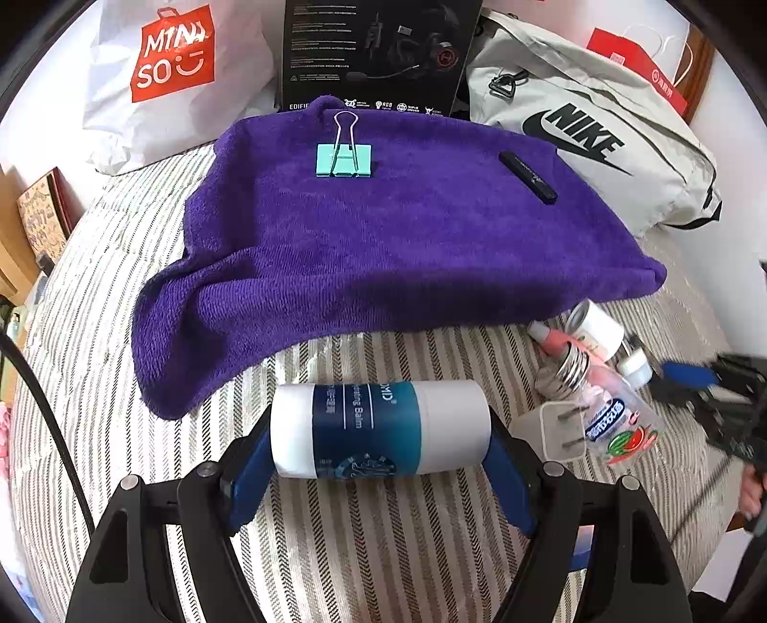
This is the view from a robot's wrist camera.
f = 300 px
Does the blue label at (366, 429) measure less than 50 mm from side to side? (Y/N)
Y
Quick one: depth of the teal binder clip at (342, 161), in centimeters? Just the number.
19.7
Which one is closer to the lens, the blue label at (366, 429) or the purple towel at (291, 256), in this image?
blue label
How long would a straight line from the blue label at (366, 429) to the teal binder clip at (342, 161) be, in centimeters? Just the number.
19.6
